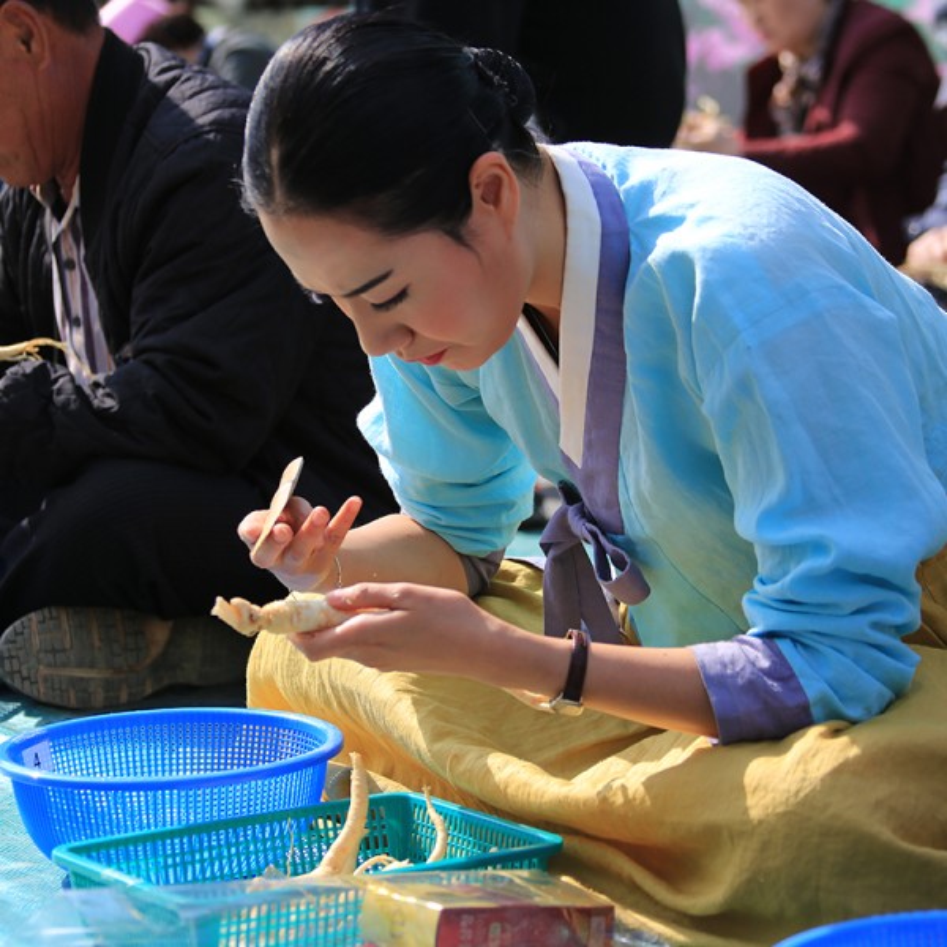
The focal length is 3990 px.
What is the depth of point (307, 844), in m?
2.908
